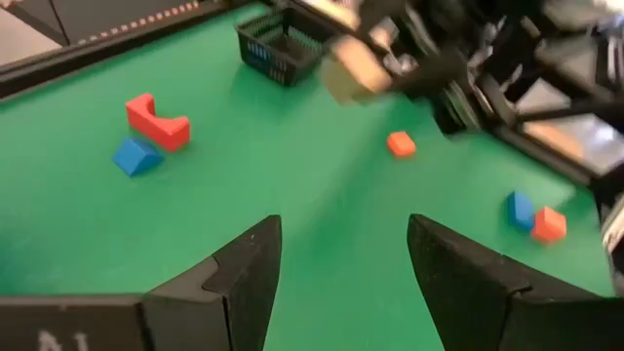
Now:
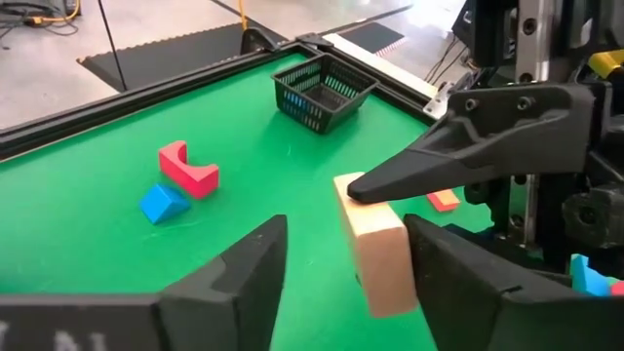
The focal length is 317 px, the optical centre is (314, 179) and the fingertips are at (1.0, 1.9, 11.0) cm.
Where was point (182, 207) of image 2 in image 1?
[156, 159]
